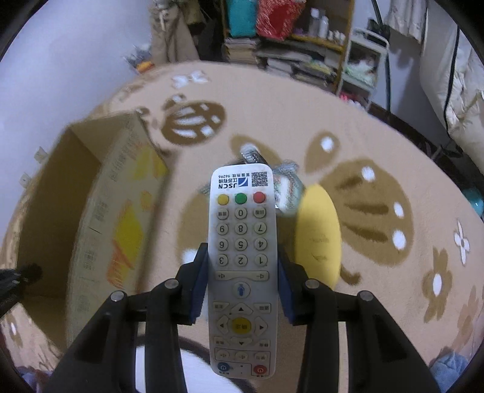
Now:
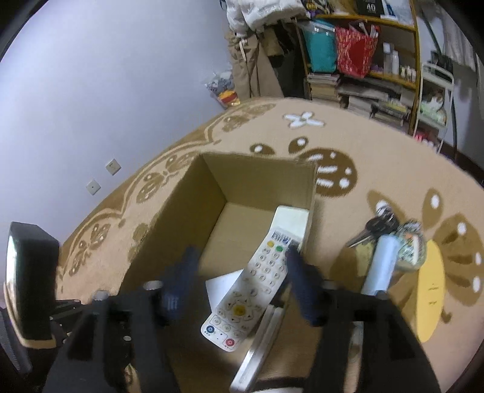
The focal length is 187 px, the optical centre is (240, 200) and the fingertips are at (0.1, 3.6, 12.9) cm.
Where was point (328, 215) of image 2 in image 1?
[183, 164]
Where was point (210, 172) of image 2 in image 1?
[80, 141]
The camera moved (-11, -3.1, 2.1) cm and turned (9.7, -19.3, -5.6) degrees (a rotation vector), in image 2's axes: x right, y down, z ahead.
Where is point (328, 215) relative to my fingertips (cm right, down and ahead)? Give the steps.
Same point in image 1: (183, 164)
Lens distortion: too large to triangulate
Depth by eye ≈ 23.8 cm
Right of the camera ≈ 12.1 cm
Down from the camera ≈ 2.0 cm
From the fingertips = (right, down, depth) − fingertips = (12.1, 2.0, 23.8) − (0.1, 3.6, 12.9) = (12.0, -1.6, 10.9) cm
Between the fingers? no
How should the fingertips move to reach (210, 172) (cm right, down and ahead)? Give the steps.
Same point in image 1: (80, 141)
Lens distortion: too large to triangulate
Depth by eye ≈ 24.2 cm
Right of the camera = (x − centre x) × depth ÷ focal length = (210 − 240) × 24.2 ÷ 187 = -3.9 cm
Down from the camera = (y − centre y) × depth ÷ focal length = (172 − 200) × 24.2 ÷ 187 = -3.6 cm
From the fingertips = (right, down, depth) − fingertips = (-3.9, -3.6, 24.2) − (0.1, 3.6, 12.9) = (-4.0, -7.2, 11.3) cm
Between the fingers? no
